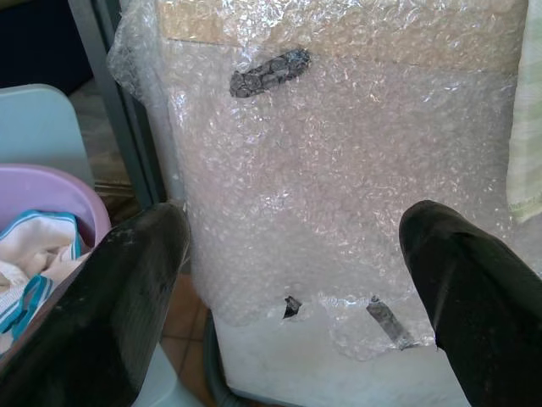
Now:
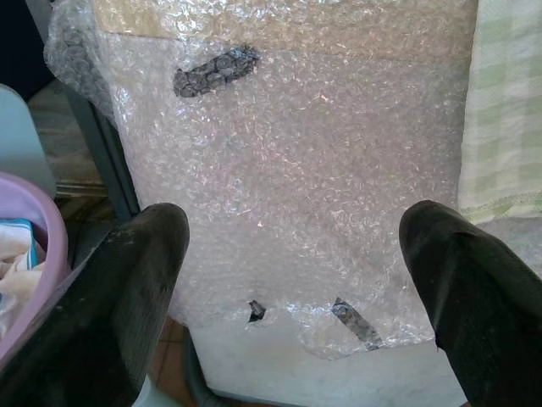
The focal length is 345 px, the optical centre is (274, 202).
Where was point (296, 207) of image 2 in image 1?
[339, 204]
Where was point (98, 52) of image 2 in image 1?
[159, 57]
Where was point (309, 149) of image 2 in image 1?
[355, 147]
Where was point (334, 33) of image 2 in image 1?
[386, 35]
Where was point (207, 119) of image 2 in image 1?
[259, 119]
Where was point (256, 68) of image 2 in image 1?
[308, 69]
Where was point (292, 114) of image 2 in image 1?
[340, 113]
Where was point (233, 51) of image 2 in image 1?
[288, 53]
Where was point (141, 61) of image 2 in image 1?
[200, 64]
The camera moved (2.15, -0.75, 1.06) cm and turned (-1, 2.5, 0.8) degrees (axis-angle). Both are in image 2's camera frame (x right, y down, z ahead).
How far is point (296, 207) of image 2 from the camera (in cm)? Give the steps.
In image 1: (339, 204)
Lens distortion: small
With the camera's turn undone = (339, 204) rotated by (1, -2.5, -0.8) degrees = (324, 197)
Disparity in x = 324 - 296 = 28 px
Pixels from centre = 324 - 274 = 50 px
Depth = (focal length · move right - pixels from centre · move ahead) / disparity = (345 · 2.15 - 50 · 1.06) / 28 = (741.75 - 53) / 28 = 688.75 / 28 = 24.6 cm
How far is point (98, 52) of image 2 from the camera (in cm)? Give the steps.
In image 1: (159, 57)
Lens distortion: small
With the camera's turn undone = (159, 57) rotated by (1, -2.5, -0.8) degrees = (139, 49)
Disparity in x = 139 - 98 = 41 px
Pixels from centre = 139 - 274 = -135 px
Depth = (focal length · move right - pixels from centre · move ahead) / disparity = (345 · 2.15 - (-135) · 1.06) / 41 = (741.75 - (-143.1)) / 41 = 884.85 / 41 = 21.6 cm
